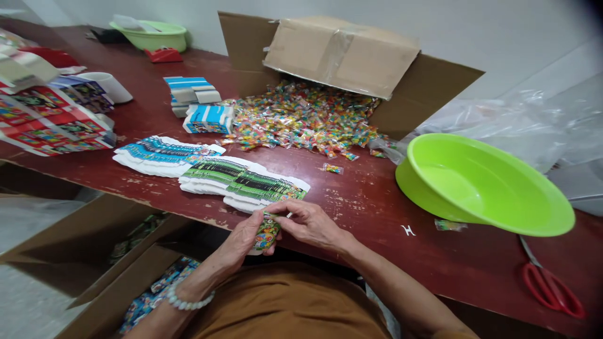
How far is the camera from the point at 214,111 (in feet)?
1.606

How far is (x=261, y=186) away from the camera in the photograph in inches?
13.92

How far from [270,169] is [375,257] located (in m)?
0.341

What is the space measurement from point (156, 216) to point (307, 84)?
121.4cm

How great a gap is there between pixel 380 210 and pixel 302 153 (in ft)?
1.032

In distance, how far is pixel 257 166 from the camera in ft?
1.348

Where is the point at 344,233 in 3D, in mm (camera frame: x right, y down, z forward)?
(71, 140, 237)

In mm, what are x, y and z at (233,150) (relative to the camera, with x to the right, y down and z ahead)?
(-207, -70, 464)

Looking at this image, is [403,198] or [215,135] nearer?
[403,198]

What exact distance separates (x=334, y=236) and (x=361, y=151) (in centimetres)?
42.2

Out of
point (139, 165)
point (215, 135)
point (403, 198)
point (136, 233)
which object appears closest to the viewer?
point (139, 165)

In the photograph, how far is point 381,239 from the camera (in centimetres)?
34.6

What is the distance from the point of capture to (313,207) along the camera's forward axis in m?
0.245

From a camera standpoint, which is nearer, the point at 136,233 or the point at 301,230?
the point at 301,230

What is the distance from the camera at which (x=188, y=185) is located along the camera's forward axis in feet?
1.134

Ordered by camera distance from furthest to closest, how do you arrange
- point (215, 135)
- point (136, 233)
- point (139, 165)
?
point (136, 233) → point (215, 135) → point (139, 165)

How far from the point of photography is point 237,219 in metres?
0.336

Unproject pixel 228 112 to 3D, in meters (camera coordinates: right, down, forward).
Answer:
(-0.240, -0.243, 0.497)

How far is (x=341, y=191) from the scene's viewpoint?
1.372 ft

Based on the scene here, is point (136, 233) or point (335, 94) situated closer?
point (335, 94)

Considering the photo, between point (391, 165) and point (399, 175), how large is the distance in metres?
0.069

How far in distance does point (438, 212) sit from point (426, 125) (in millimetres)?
370

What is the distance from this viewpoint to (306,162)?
47.4 centimetres
